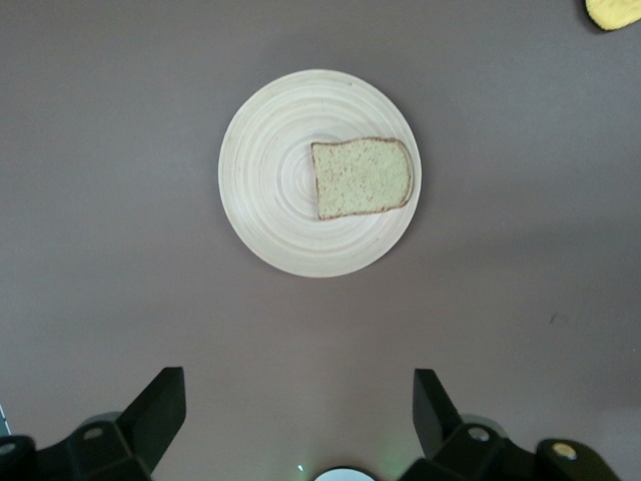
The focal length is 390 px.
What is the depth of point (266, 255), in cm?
60.5
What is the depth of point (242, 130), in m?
0.567
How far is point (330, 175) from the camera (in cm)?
57.0
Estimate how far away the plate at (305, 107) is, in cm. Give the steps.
True size ≈ 29.9 cm
Edges: (319, 70), (319, 277)
Size in pixels = 277 − 70 = 207 px
Depth = focal length × true size / size in pixels = 390 × 29.9 / 207 = 56.3 cm
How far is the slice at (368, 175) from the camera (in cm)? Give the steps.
True size ≈ 13.8 cm
Edges: (316, 181), (412, 170)
Size in pixels = √((412 − 316)² + (181 − 170)²) = 97 px
Depth = focal length × true size / size in pixels = 390 × 13.8 / 97 = 55.5 cm
